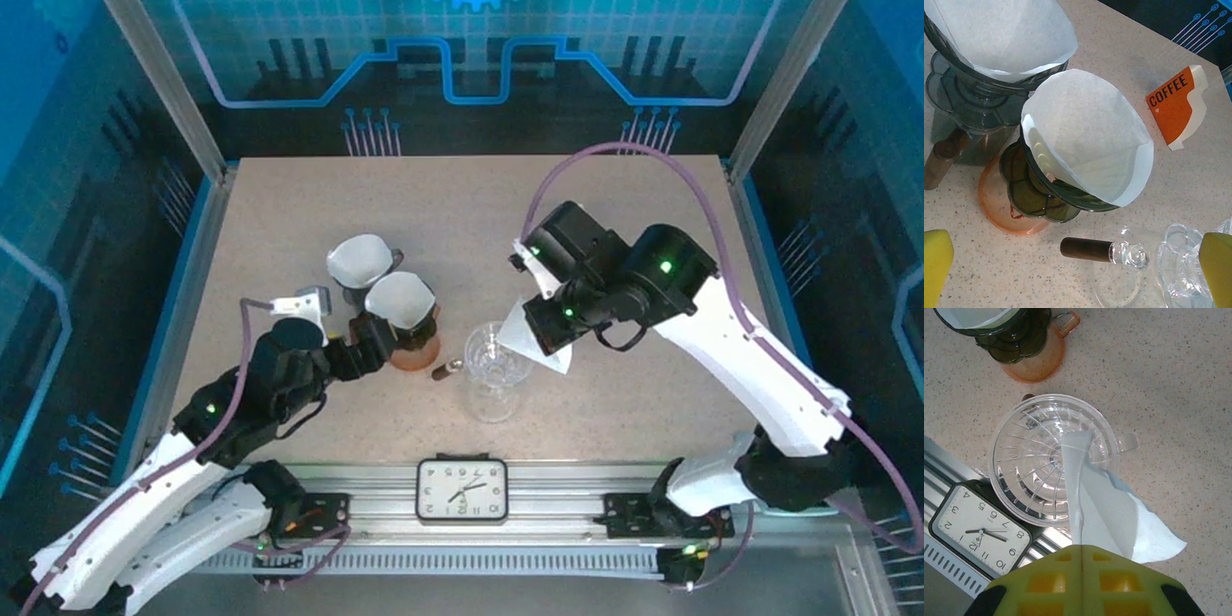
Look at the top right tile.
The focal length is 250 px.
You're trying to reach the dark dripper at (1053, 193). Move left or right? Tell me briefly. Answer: Left, as far as I can tell.
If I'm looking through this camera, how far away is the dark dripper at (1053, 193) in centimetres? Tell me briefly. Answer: I'd say 15.8 cm.
